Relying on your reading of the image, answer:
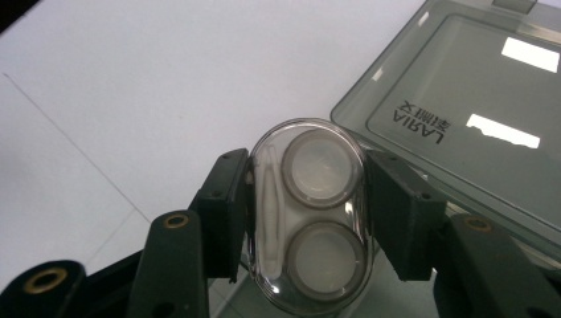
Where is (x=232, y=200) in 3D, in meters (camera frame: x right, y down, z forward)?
(-0.012, 0.011, 0.073)

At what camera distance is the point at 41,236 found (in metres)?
0.178

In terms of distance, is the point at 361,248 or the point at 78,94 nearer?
the point at 361,248

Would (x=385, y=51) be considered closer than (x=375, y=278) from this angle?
No

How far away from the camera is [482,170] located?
13.8 centimetres

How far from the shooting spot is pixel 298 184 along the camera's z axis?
0.087m

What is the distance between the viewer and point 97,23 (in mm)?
248

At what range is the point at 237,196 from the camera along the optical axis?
7.8cm

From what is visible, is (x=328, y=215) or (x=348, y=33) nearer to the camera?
(x=328, y=215)

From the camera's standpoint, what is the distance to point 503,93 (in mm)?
151

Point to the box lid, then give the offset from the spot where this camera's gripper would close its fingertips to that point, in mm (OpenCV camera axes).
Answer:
[476, 125], offset (92, -24, 34)

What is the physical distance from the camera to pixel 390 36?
18.4 centimetres

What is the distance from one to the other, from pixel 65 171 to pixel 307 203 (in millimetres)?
187

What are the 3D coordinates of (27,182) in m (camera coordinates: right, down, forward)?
(-0.174, 0.016, 0.196)

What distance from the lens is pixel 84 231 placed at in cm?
17.4

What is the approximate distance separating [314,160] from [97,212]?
0.155 meters

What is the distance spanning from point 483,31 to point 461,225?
0.156 metres
